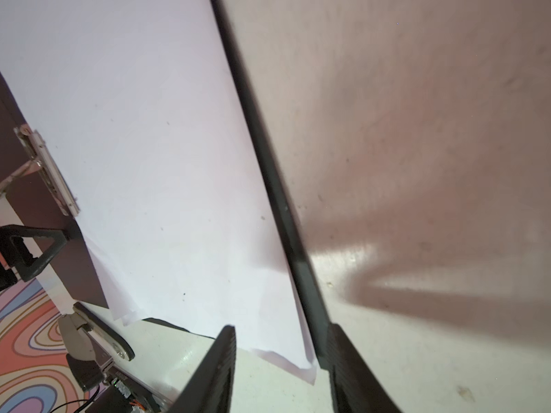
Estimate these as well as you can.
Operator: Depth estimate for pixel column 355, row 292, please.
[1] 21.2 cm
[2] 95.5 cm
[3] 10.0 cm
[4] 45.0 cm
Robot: 3
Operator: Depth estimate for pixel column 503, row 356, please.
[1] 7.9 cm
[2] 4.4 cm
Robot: 1
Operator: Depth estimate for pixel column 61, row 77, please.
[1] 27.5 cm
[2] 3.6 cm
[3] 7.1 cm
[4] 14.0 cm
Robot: 4
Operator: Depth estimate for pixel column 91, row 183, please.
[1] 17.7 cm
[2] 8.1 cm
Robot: 1
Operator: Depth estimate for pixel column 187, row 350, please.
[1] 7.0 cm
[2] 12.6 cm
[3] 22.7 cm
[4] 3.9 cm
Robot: 3
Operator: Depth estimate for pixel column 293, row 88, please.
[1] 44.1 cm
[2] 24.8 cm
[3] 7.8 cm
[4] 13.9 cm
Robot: 3
